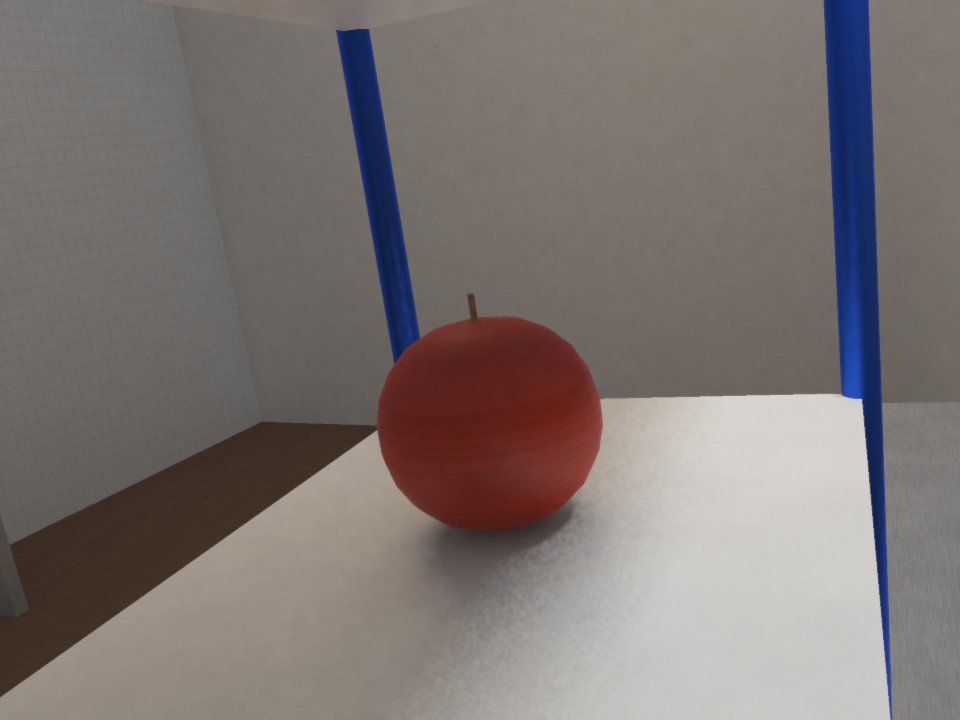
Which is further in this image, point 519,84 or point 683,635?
point 519,84

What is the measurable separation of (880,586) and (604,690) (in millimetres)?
264

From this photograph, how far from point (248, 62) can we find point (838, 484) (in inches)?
159.53

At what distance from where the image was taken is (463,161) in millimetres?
3513

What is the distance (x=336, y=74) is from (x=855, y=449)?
12.078 feet

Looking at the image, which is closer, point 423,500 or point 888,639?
point 423,500

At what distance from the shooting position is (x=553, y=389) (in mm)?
280

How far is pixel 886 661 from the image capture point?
42.4cm

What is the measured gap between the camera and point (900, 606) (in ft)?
2.006

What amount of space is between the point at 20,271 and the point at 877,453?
3.603 meters

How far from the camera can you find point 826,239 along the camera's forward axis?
2.932 meters

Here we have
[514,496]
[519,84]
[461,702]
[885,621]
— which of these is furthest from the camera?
[519,84]

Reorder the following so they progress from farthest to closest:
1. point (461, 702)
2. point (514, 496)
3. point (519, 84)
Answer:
point (519, 84) > point (514, 496) > point (461, 702)

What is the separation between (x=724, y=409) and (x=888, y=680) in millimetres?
169

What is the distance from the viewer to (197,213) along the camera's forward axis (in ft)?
13.586

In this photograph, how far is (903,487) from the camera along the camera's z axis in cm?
79.6

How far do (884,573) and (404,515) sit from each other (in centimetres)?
24.7

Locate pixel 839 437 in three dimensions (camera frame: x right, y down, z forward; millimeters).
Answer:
(151, 33, 350)

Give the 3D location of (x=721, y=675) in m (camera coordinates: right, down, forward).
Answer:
(0.061, 0.080, 0.210)

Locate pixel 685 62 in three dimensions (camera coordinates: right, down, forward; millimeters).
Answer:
(738, -1068, 2990)

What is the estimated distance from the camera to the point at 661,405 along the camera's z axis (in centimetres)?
42.5

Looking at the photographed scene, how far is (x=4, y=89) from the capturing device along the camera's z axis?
3297 mm
